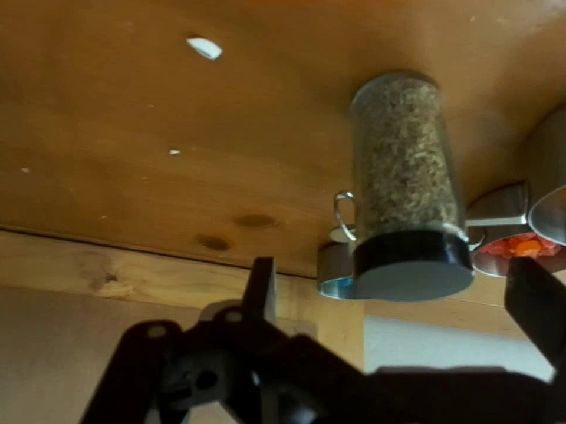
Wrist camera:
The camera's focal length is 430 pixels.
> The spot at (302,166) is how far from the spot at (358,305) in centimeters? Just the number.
20.8
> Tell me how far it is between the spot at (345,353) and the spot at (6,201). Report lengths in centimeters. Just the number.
29.0
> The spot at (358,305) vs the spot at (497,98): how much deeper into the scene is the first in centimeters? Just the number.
22.1
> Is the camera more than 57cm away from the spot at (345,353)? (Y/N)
N
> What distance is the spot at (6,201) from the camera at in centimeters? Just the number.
30.8
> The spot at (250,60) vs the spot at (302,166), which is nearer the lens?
spot at (250,60)
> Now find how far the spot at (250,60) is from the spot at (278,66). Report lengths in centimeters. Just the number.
1.2
